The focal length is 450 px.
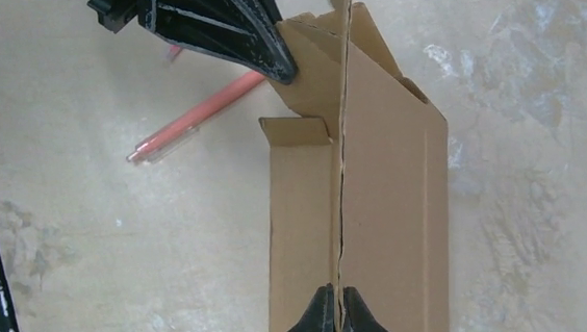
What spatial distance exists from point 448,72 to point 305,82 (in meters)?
0.13

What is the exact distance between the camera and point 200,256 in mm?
347

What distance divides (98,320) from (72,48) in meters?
0.22

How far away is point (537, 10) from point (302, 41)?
0.21 m

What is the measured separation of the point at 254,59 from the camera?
0.27 m

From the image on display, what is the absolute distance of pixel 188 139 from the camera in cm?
36.5

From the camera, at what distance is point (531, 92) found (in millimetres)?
332

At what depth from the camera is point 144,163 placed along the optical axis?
0.37 metres

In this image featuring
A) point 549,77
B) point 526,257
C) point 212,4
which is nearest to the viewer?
point 212,4

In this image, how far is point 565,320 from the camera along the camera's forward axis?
11.74 inches

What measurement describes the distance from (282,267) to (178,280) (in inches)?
3.15

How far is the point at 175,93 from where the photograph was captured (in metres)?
0.37

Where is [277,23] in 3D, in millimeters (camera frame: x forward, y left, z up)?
(254, 8, 77)

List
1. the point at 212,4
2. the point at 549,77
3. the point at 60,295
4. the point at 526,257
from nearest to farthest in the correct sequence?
the point at 212,4 < the point at 526,257 < the point at 549,77 < the point at 60,295

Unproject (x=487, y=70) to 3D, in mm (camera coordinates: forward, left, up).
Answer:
(341, -150, 74)

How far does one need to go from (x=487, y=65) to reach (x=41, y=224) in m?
0.37

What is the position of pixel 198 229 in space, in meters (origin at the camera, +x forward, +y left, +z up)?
(0.351, 0.072, -0.049)

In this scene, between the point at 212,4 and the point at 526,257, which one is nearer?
the point at 212,4

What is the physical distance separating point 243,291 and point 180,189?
0.09 meters

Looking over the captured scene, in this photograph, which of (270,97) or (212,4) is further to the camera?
(270,97)

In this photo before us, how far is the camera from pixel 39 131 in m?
0.39

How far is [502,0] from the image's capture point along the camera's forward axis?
349 millimetres
